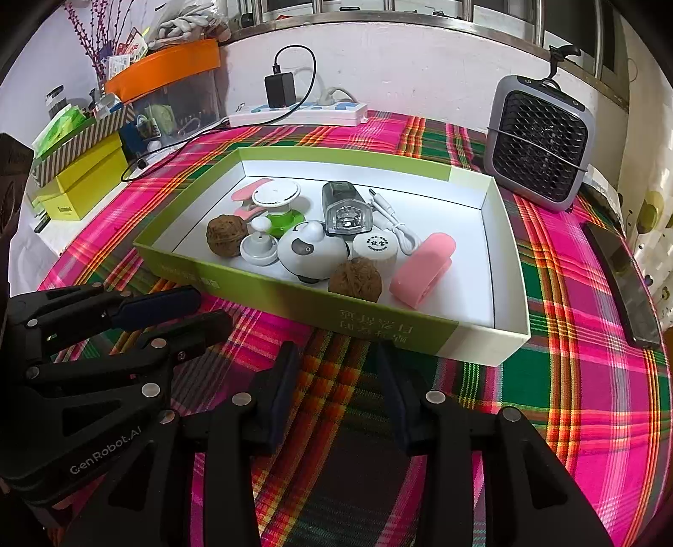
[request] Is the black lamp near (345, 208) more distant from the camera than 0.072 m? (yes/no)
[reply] Yes
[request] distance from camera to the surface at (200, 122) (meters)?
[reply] About 0.456 m.
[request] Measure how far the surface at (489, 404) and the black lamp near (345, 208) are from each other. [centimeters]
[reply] About 13.3 cm, straight-line.
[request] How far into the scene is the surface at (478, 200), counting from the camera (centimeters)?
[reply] Somewhere near 19.6 cm.
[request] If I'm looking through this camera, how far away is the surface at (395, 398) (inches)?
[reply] 3.2 in or so.
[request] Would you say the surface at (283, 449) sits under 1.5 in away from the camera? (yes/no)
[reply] No
